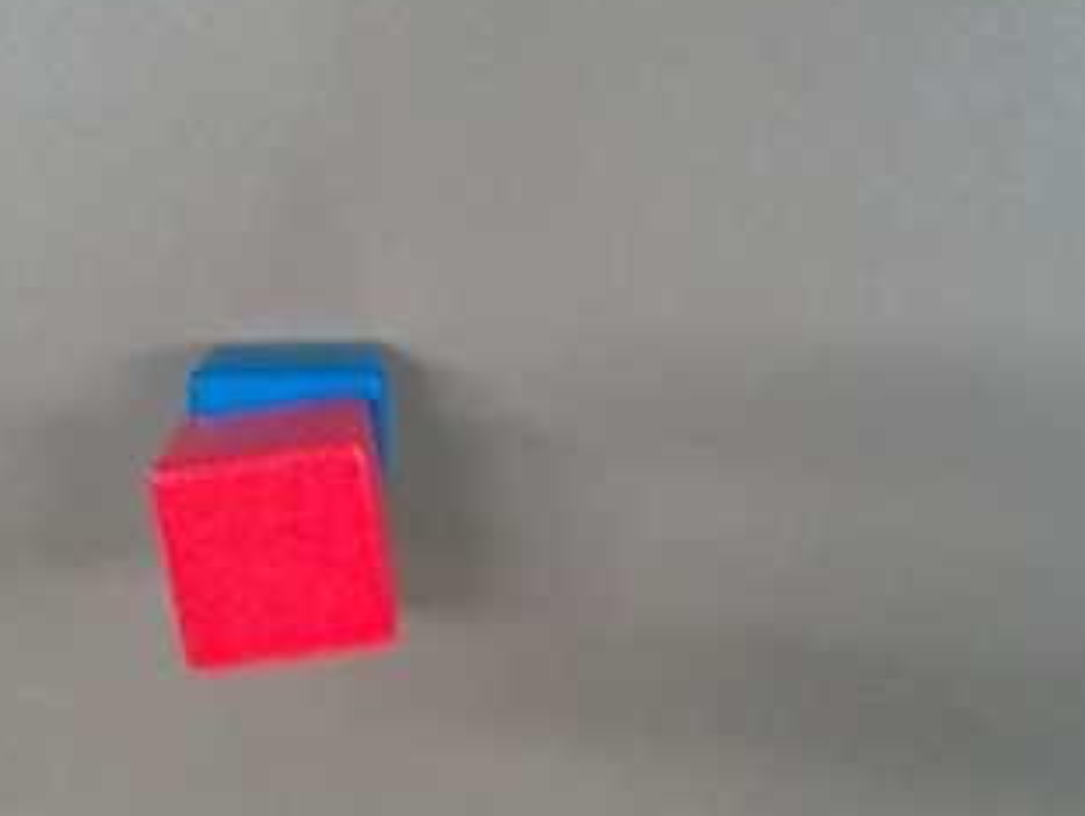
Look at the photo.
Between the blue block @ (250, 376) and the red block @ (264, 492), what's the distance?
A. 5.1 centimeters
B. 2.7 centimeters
A

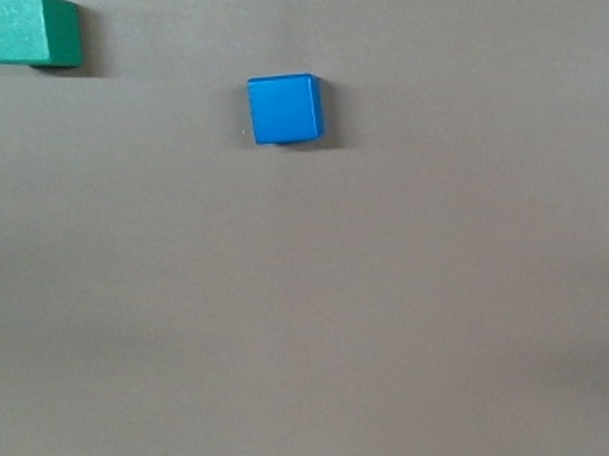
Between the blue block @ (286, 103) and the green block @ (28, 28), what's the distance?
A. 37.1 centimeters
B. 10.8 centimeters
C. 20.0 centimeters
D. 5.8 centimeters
C

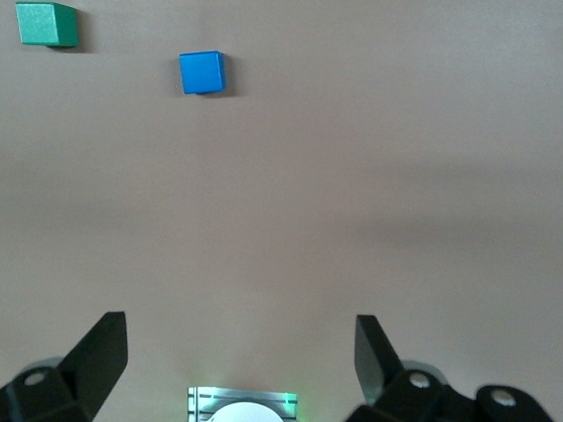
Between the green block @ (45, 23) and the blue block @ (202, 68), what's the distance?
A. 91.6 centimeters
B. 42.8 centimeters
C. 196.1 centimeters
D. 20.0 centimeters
D

